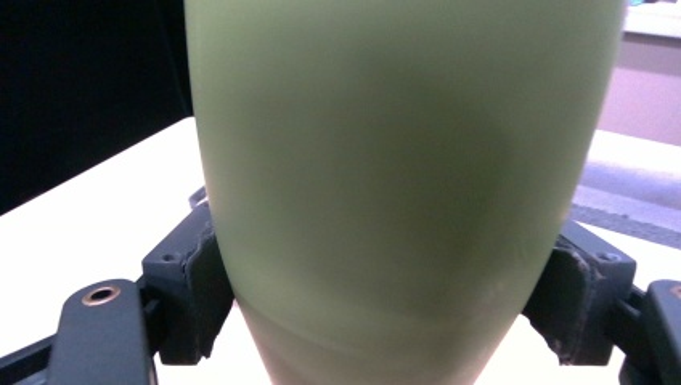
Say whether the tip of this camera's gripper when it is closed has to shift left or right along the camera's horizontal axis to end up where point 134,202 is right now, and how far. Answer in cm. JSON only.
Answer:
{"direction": "left", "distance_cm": 26.1}

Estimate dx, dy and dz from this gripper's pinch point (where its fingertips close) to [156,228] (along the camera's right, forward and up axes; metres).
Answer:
(-0.214, 0.278, -0.034)

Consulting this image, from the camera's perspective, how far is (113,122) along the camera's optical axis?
1.126 meters

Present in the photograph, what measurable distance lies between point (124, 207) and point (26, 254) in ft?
0.324

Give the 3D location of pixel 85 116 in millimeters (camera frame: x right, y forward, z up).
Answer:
(-761, 1038, 228)

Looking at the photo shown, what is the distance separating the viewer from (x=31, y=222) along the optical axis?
0.394 meters

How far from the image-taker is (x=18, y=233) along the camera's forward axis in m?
0.378

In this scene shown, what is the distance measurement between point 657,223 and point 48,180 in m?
2.237

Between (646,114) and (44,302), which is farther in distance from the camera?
(646,114)

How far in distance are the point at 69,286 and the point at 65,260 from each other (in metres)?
0.039

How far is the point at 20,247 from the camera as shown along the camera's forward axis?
1.188 feet

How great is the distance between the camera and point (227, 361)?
0.899 feet

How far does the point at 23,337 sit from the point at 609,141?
2.270 meters

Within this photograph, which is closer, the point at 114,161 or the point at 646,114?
the point at 114,161

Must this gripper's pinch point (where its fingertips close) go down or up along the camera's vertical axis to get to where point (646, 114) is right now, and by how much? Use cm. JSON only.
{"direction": "up", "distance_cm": 30.0}

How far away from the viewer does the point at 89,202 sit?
0.423 metres

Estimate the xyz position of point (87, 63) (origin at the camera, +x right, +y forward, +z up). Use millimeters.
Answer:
(-730, 1002, 373)

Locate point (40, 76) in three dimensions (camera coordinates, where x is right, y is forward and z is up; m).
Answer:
(-0.780, 0.905, 0.303)

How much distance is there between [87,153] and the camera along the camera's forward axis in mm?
1070

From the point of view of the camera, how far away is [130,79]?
1.141m

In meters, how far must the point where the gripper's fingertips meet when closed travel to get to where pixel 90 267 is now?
0.354

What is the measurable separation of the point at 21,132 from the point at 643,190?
7.735 feet

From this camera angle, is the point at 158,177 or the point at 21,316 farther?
the point at 158,177

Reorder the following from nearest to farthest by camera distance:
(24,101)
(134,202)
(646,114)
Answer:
(134,202) → (24,101) → (646,114)

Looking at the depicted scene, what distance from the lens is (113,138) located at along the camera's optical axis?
114.1 cm

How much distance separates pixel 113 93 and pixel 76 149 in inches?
8.21

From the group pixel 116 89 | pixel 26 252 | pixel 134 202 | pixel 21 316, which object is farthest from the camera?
pixel 116 89
